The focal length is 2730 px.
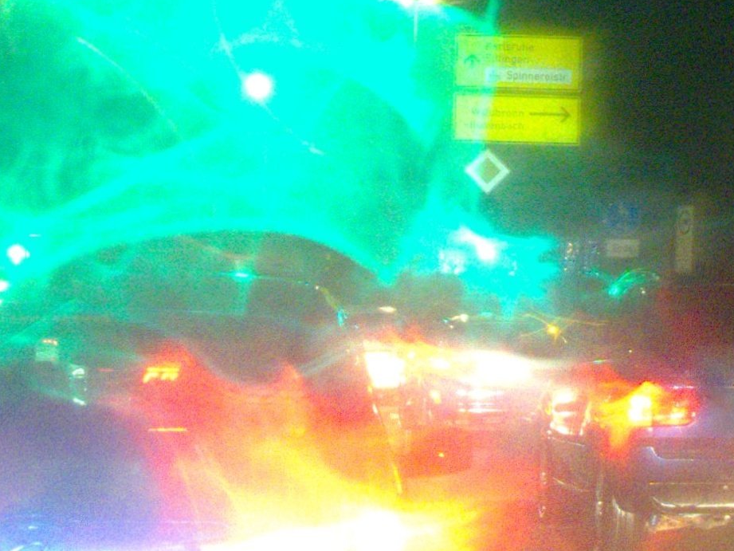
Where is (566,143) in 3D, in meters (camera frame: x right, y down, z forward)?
(3.52, -2.33, 48.51)

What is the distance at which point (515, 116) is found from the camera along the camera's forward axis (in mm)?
48406

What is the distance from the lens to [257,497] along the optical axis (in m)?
5.28

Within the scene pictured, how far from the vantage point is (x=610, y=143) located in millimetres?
48540

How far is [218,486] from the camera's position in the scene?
5.30 metres

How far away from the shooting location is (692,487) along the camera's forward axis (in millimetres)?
15177

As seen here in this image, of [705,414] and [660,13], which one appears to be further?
[660,13]

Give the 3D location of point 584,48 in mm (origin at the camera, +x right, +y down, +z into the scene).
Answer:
(3853, -3997, 48508)

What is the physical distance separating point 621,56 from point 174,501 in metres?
43.7

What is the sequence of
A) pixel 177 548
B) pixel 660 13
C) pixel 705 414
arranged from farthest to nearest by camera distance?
pixel 660 13 > pixel 705 414 > pixel 177 548

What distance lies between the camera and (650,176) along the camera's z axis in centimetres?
4461

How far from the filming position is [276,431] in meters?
5.31

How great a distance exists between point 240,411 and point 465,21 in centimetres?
4339

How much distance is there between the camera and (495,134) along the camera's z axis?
159 feet

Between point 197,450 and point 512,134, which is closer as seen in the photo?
point 197,450

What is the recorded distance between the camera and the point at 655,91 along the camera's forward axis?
1908 inches

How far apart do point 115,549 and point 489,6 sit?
43.5 meters

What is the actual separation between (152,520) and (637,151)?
43.6 meters

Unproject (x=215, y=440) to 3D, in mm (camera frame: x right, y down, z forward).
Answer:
(-294, 318, 5286)

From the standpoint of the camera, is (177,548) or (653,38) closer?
(177,548)

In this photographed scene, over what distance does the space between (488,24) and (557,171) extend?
9.34 ft

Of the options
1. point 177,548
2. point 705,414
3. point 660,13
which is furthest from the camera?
point 660,13

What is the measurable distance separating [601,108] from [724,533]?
110 feet
